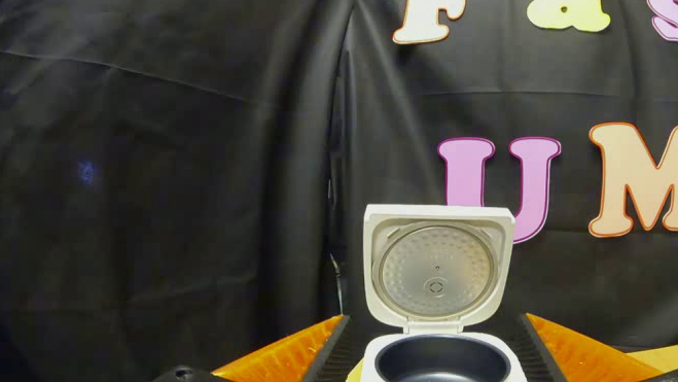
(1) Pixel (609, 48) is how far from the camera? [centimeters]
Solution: 51.9
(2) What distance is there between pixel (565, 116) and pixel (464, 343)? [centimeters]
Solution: 59.9
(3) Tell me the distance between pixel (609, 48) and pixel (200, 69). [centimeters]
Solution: 89.5
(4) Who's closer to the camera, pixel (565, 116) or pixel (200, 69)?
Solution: pixel (200, 69)
